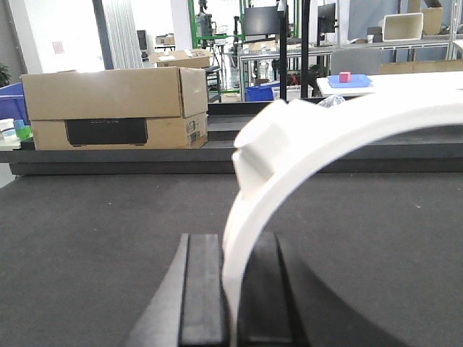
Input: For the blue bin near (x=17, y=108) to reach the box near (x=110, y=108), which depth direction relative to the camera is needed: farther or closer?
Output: Closer.
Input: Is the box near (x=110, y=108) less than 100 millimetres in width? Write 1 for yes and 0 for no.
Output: 0
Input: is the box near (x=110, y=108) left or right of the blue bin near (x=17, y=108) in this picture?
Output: Right.
